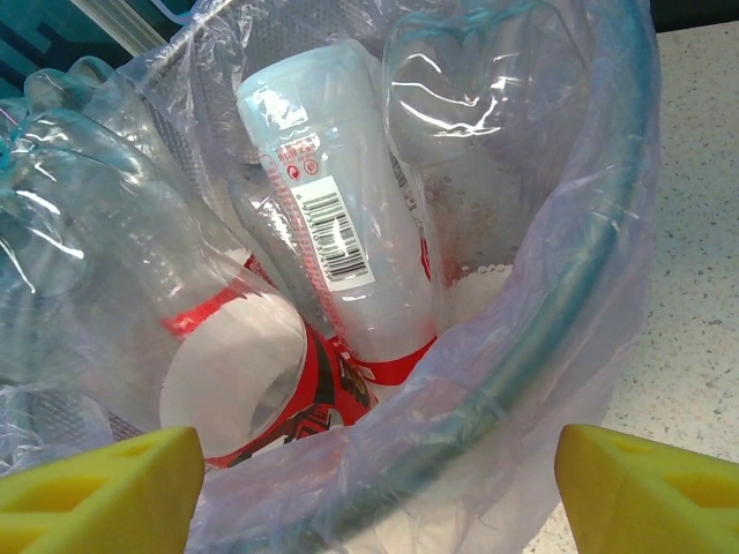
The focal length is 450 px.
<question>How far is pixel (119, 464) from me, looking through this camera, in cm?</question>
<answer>7.3 cm.</answer>
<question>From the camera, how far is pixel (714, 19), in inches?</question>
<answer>15.9 in.</answer>
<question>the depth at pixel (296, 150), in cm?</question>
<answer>16.8 cm.</answer>
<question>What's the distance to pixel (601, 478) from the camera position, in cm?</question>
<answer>7.6 cm.</answer>
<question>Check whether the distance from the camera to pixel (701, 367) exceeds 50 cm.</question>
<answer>No.</answer>
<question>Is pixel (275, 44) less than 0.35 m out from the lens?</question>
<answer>Yes.</answer>
